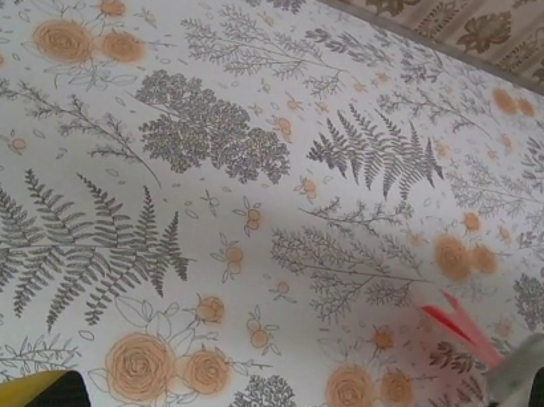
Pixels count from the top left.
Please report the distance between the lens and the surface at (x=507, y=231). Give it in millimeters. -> Approx. 519 millimeters
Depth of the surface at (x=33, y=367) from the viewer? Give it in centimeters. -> Approx. 28.6 centimeters
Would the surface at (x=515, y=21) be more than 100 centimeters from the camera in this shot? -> No
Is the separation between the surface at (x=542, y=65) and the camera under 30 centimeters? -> No
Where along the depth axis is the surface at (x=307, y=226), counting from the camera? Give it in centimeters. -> Approx. 40.9 centimeters
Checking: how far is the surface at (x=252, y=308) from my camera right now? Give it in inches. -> Approx. 14.1 inches
